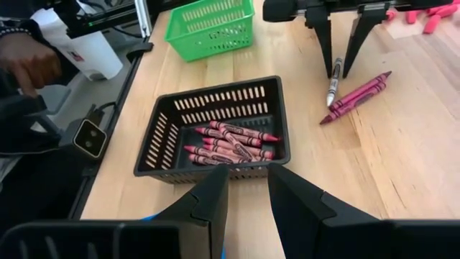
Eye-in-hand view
Seen from the wrist camera, if the gripper carried a box over to the pink crayon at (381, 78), which way would the gripper move, left or right? right
Gripper shoves the pink crayon sideways, camera view: which way does it go, right or left? right
